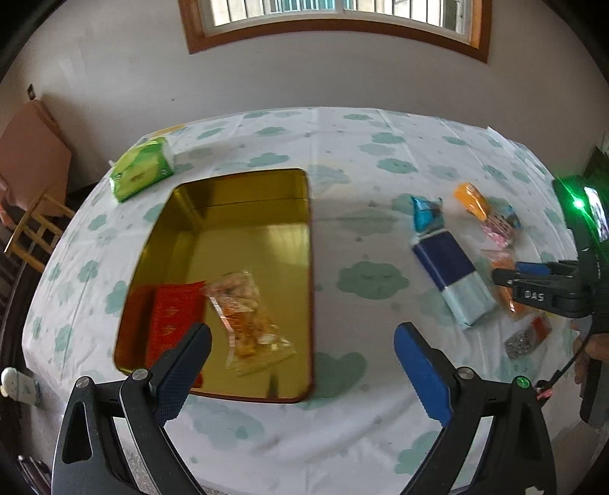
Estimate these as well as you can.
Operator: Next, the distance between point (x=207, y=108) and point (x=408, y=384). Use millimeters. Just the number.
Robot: 1445
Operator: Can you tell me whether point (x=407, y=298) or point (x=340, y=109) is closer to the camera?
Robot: point (x=407, y=298)
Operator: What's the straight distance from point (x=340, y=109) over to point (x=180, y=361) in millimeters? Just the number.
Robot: 600
